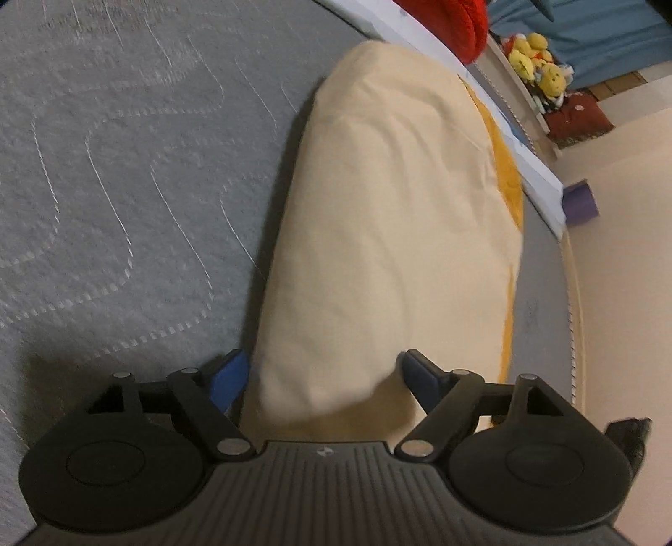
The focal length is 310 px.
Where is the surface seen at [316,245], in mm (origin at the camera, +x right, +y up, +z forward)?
(-7, 19, 166)

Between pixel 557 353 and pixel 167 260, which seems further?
pixel 557 353

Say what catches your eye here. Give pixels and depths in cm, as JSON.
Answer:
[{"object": "grey quilted mattress", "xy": [126, 168], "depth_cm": 15.2}, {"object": "purple block", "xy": [582, 202], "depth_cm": 115.5}]

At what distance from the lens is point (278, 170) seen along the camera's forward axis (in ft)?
0.74

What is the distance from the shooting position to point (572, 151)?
1190 mm

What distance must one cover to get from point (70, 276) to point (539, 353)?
0.75 m

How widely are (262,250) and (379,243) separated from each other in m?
0.08

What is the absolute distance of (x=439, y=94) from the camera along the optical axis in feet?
0.71

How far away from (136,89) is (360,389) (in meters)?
0.25

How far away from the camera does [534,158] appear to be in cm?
86.2

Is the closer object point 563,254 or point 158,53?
point 158,53

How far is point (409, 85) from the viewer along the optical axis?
20.9 centimetres

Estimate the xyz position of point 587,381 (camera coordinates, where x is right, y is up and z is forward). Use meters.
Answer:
(1.160, -0.455, 0.979)

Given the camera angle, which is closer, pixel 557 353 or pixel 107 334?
pixel 107 334

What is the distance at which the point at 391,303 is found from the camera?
0.16 m

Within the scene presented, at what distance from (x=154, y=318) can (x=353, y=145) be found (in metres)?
0.16

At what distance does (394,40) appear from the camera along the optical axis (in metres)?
0.43

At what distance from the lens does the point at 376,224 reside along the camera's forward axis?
0.17 m
